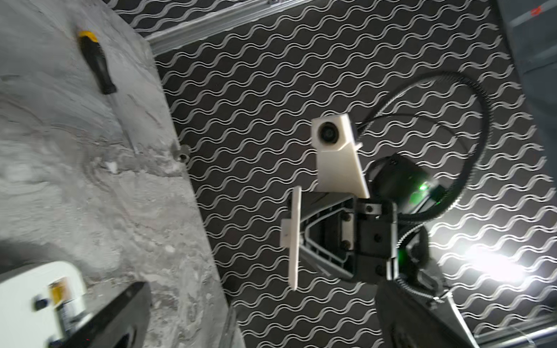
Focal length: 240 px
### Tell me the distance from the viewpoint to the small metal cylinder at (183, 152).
570 mm

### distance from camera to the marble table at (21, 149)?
210 mm

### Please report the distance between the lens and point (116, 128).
363 mm

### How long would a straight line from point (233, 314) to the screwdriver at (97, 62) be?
649 mm

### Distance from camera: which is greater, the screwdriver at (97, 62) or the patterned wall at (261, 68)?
the patterned wall

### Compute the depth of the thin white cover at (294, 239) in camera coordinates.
172 mm

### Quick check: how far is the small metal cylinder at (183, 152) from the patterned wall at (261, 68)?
323 mm

